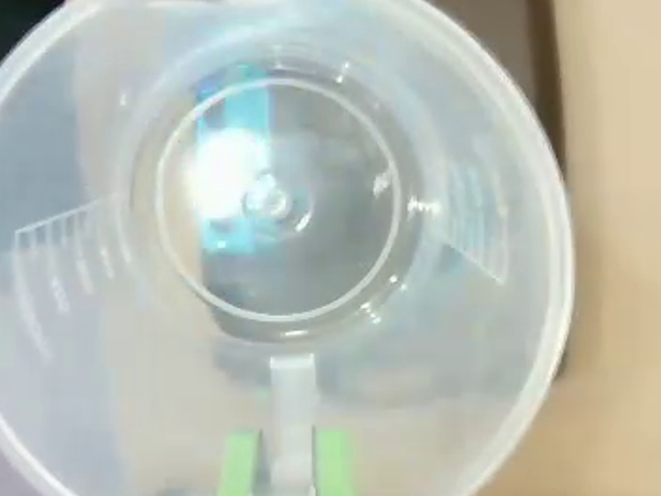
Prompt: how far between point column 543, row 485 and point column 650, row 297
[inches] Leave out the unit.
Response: 7.1

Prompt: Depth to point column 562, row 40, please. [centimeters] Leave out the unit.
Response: 49.4

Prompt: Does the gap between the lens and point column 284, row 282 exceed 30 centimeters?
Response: nope

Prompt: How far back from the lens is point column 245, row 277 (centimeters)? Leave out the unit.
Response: 19.2

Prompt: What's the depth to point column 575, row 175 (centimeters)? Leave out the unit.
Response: 50.6

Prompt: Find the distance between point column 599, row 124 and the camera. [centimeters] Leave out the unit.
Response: 49.7

